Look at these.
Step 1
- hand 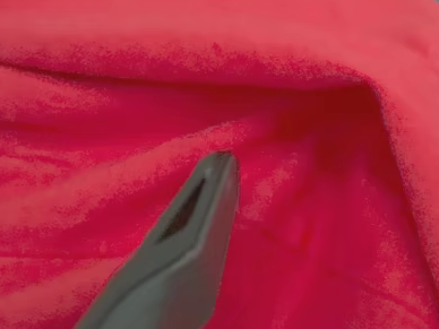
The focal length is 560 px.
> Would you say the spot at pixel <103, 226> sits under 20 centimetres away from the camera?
yes
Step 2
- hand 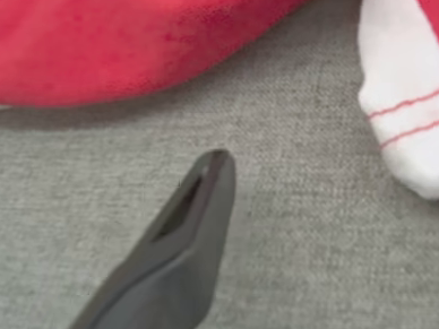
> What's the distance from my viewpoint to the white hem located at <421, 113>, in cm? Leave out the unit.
8.9
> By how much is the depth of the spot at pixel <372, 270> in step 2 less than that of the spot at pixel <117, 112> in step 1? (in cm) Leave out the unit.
5.7
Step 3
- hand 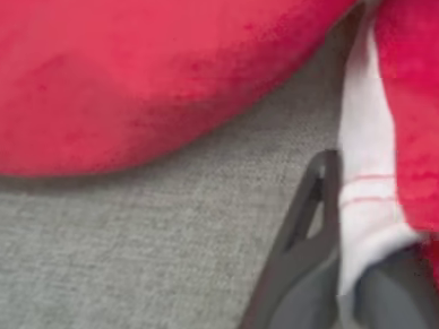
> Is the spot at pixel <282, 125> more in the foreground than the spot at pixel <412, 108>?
no
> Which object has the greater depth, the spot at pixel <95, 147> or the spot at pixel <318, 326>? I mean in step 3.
spot at pixel <95, 147>
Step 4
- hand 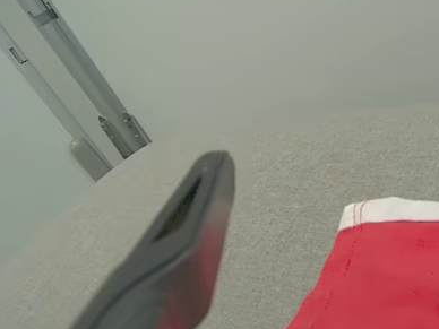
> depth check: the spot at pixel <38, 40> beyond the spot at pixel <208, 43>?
yes
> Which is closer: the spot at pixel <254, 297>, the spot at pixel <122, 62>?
spot at pixel <254, 297>
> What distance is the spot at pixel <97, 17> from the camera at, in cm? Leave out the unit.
114.8
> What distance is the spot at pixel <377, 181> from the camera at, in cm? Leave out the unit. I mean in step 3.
8.5
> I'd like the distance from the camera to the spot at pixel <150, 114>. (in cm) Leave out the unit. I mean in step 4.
127.0
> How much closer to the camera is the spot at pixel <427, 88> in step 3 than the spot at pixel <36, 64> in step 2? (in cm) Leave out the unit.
3.9
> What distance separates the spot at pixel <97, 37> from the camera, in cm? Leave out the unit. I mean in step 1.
14.9
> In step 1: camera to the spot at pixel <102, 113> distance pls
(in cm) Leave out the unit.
15.4
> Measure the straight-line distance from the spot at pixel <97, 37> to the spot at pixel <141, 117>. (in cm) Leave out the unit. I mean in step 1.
2.3
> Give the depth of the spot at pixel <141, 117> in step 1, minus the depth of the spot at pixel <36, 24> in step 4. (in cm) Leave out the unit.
-105.3
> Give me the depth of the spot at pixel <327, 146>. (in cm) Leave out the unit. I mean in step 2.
11.3
